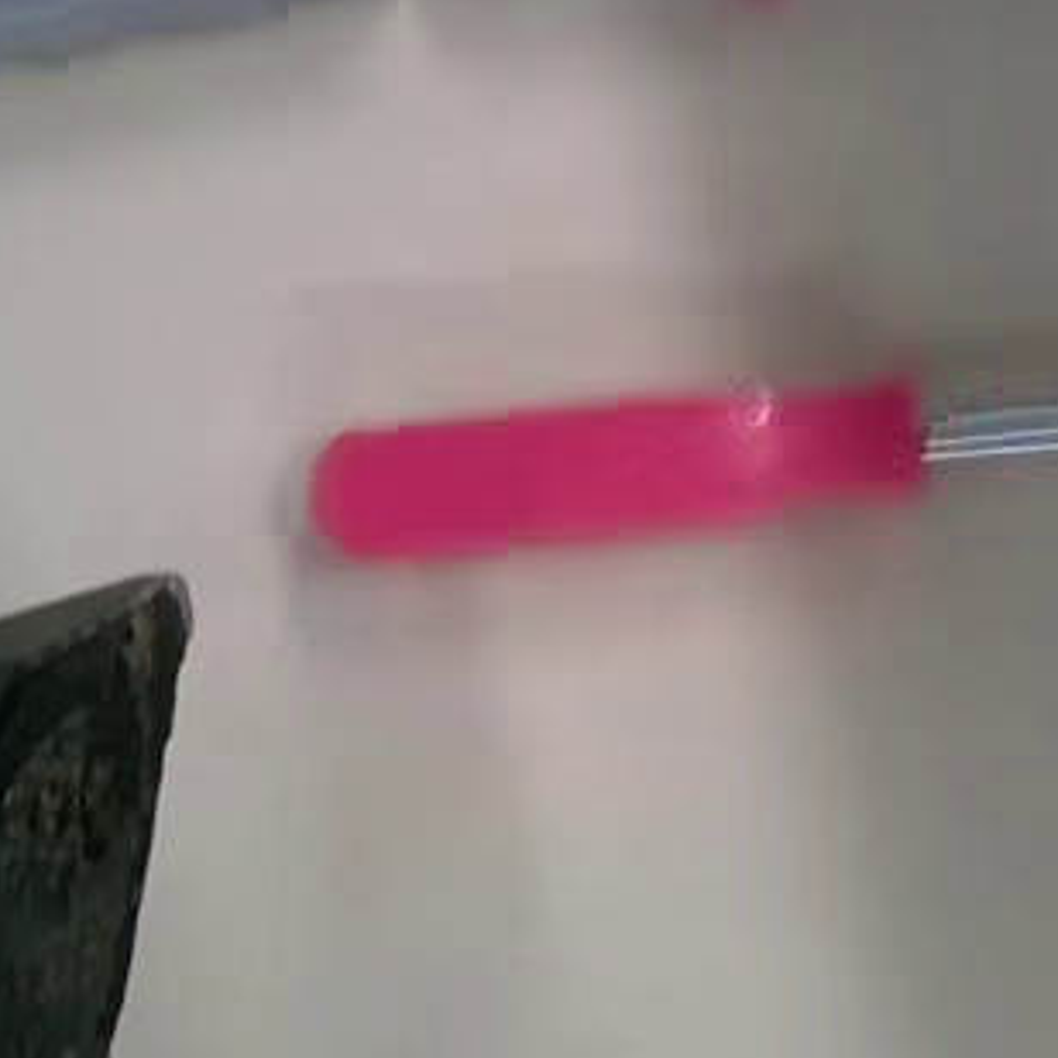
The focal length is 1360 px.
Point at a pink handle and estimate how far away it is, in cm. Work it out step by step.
Location: (702, 462)
Endpoints: (314, 505), (922, 436)
Span in pixels = √((922 - 314)² + (505 - 436)²) = 612 px
True span ≈ 8.6 cm
Distance = focal length · true span / span in pixels = 1360 · 8.6 / 612 = 19.1 cm
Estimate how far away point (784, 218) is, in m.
0.192
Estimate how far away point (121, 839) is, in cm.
8.7
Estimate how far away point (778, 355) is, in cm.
19.2
